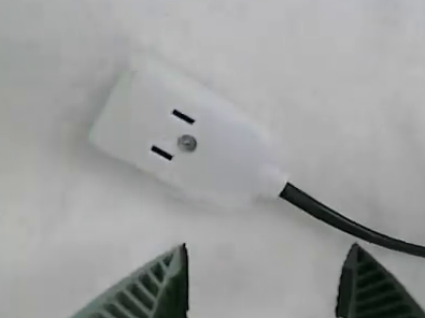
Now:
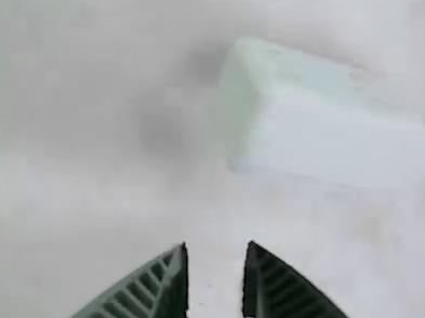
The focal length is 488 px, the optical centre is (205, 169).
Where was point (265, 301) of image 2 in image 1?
on the gripper
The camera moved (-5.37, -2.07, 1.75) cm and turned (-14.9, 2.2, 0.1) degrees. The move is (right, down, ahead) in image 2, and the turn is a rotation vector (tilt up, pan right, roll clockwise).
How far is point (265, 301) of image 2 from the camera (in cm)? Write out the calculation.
In image 1: it moves with the camera, so can't triangulate
Depth by eye ≈ 11.0 cm
